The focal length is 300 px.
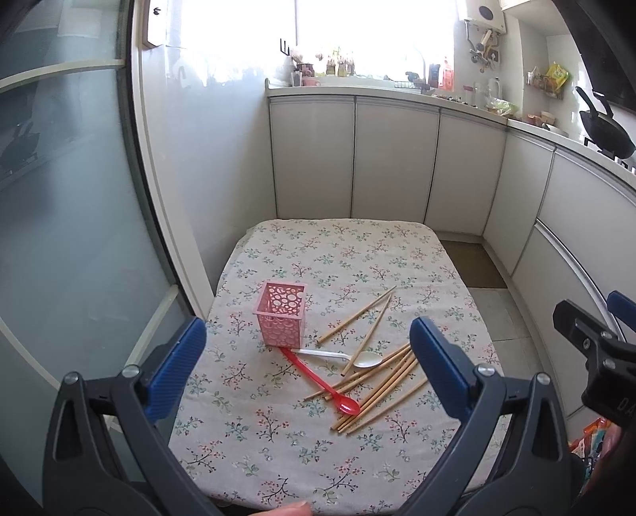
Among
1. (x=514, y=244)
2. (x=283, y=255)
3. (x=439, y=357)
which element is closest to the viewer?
(x=439, y=357)

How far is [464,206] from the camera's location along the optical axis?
1.071 metres

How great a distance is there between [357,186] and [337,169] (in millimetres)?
127

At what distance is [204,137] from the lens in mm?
569

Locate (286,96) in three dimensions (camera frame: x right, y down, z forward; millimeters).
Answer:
(-87, -683, 937)

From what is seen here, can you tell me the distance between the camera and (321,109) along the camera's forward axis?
951mm

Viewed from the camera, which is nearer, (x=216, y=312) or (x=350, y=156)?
(x=216, y=312)

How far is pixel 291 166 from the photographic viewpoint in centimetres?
113.2

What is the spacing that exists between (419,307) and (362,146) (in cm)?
80.1

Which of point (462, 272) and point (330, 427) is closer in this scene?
point (330, 427)

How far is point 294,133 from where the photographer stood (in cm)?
103.6

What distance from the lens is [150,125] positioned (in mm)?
247

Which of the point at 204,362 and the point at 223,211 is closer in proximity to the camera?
the point at 204,362

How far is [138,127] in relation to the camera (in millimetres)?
228

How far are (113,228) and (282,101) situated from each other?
0.970 meters

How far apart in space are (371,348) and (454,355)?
38.0 centimetres

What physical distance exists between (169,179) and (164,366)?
1.080 ft

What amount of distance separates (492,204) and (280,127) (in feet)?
3.812

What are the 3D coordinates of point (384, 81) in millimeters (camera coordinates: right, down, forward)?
(485, -1052, 1206)

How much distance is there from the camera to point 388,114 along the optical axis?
91.1cm

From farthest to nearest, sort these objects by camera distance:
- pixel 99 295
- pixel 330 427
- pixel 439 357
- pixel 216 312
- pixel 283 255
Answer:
pixel 283 255
pixel 216 312
pixel 330 427
pixel 99 295
pixel 439 357

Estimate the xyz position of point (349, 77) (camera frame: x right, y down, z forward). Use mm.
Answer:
(279, -1105, 1271)

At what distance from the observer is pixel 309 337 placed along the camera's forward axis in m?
0.432
